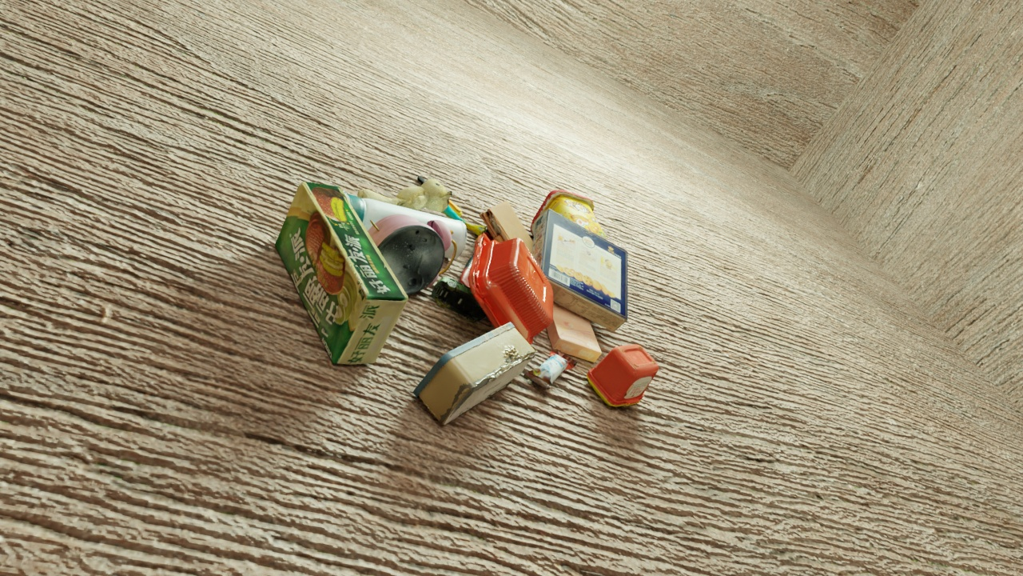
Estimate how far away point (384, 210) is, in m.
1.131
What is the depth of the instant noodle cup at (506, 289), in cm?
112.7
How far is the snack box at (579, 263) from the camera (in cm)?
130.0
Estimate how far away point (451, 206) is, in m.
1.385
